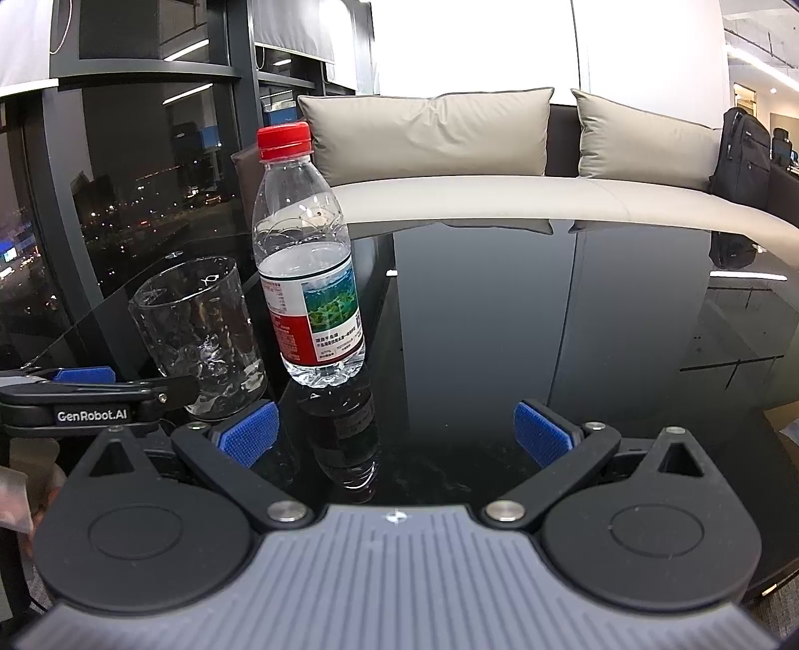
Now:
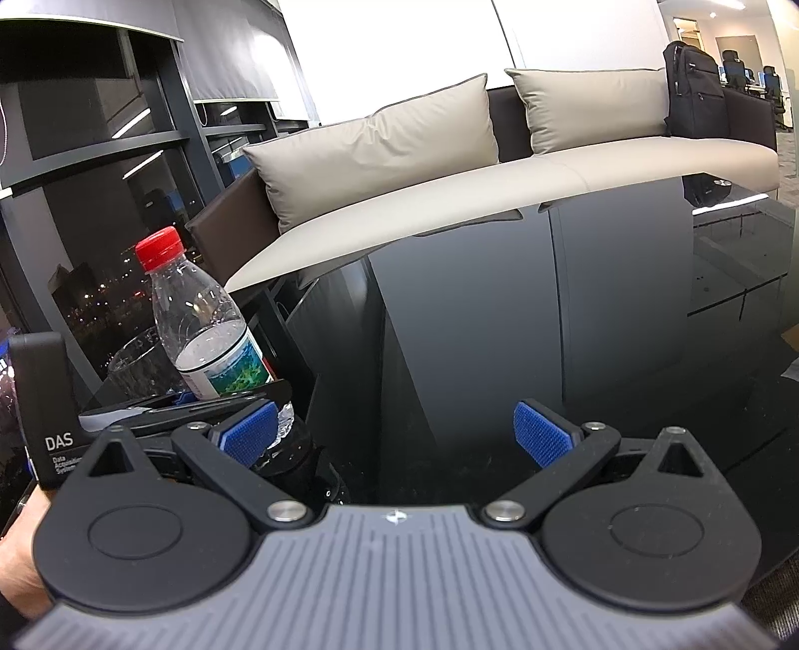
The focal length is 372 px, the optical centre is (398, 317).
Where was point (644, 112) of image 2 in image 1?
[692, 165]
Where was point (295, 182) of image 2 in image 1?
[344, 143]
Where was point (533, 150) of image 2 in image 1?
[579, 172]
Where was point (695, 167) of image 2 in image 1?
[733, 227]
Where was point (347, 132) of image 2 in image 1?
[407, 108]
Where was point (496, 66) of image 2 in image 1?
[562, 84]
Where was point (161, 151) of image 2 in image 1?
[210, 84]
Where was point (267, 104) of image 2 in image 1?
[322, 64]
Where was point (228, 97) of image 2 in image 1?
[288, 47]
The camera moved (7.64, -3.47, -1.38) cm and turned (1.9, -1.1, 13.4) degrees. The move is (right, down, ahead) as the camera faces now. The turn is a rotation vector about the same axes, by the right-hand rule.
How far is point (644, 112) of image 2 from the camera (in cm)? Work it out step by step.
Same point in image 1: (692, 165)
Lens distortion: too large to triangulate
Estimated depth ≈ 129.4 cm
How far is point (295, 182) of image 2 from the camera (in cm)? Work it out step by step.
Same point in image 1: (344, 143)
Lens distortion: too large to triangulate
Estimated depth ≈ 138.3 cm
